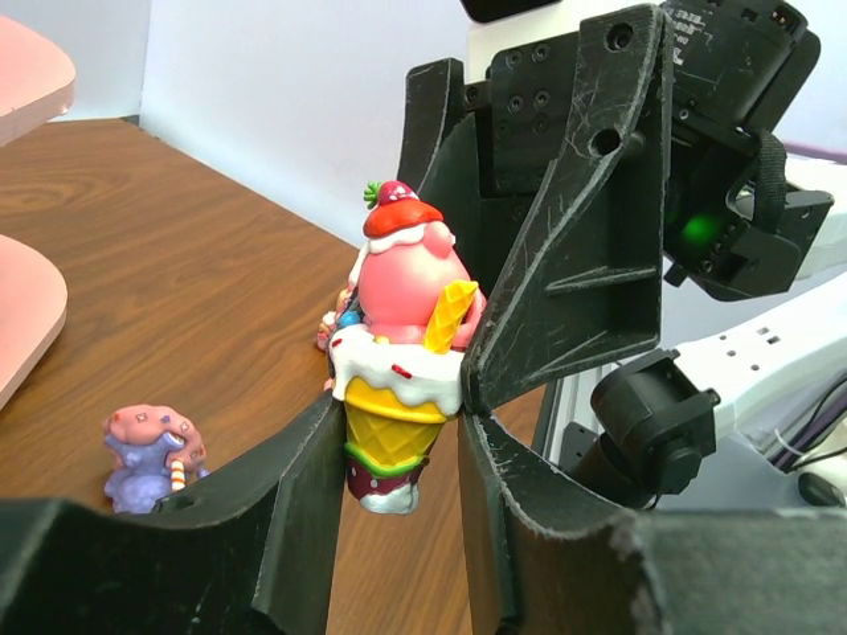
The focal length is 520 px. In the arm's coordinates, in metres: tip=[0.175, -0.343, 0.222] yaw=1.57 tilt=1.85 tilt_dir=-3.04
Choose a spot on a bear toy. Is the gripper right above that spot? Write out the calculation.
Bear toy: pixel (404, 304)
Going straight down, the gripper lands at: (403, 406)
Error right in the picture ≈ -0.012 m
Error up in the picture ≈ -0.007 m, after correcting for the viewing angle (in raw pixels, the point is above the landing spot)
Picture right, in the arm's axes = (cos(yaw), sin(yaw)) = (cos(1.57), sin(1.57)) = (0.001, 1.000)
Picture up, in the arm's axes = (-sin(yaw), cos(yaw)) = (-1.000, 0.001)
Move = error right × picture right + error up × picture up = -0.012 × (0.001, 1.000) + (-0.007) × (-1.000, 0.001) = (0.007, -0.012) m
New position = tip + move = (0.175, -0.343) + (0.007, -0.012) = (0.182, -0.355) m
Length of the move = √(0.007² + (-0.012)²) = 0.014 m
Lined up (within 0.02 m)? 0.014 < 0.02, so yes
